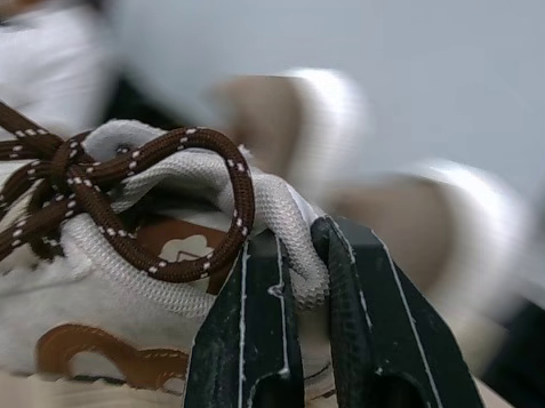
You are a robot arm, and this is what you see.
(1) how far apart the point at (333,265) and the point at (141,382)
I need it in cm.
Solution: 6.4 centimeters
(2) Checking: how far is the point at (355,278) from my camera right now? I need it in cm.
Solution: 7.4 centimeters
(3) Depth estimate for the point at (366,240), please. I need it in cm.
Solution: 8.4 centimeters
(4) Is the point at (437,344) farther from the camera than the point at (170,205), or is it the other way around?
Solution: the point at (170,205)
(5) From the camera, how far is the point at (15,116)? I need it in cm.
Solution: 10.5 centimeters
